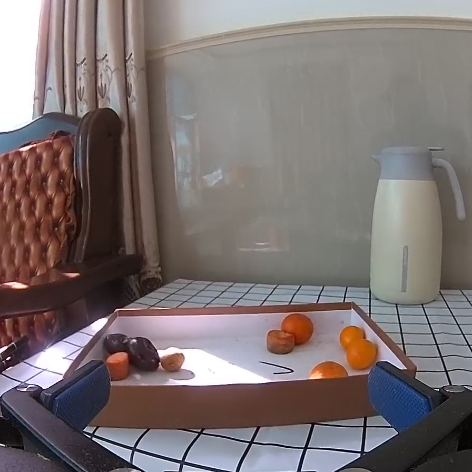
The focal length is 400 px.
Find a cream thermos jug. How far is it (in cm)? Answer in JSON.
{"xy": [405, 251], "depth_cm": 61.7}
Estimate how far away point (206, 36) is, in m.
0.787
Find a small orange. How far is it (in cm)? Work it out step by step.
Pixel: (297, 325)
Edge pixels: (287, 316), (310, 338)
Span in pixels = √((310 − 287)² + (338 − 316)²) = 32 px
True span ≈ 4.2 cm
Distance = focal length × true span / span in pixels = 400 × 4.2 / 32 = 52.5 cm
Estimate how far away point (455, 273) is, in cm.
72.2
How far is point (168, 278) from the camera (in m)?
0.940
